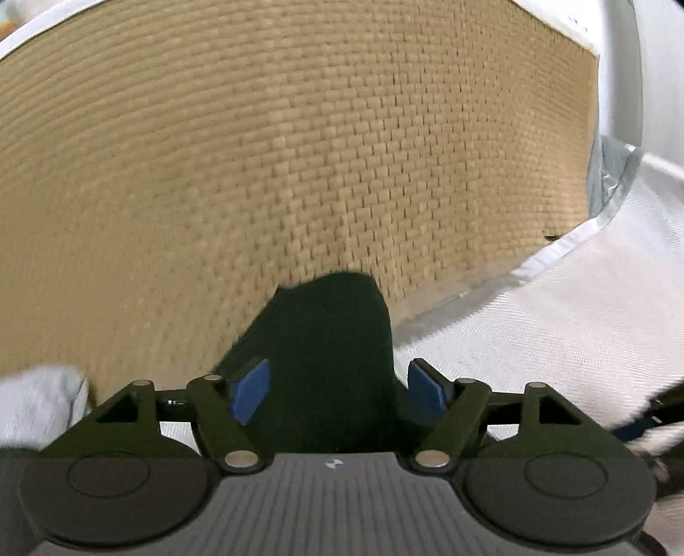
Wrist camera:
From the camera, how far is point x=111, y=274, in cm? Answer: about 23.1 centimeters
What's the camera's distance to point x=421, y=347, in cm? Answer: about 27.0 centimeters
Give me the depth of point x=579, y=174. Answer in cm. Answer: about 39.4 centimeters
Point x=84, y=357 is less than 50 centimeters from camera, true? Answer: yes
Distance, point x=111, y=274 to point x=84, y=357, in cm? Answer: about 9.2 centimeters
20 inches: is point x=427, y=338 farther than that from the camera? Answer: no
